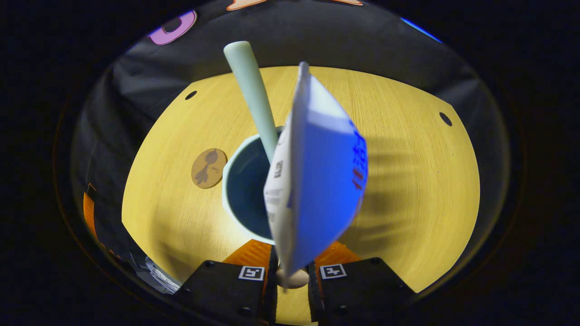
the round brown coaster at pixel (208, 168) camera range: 22 cm
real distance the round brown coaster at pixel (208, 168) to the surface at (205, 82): 46 cm
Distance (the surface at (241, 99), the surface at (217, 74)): 37 cm
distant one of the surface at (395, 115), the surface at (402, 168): the surface at (395, 115)
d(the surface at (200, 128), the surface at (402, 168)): 39 cm
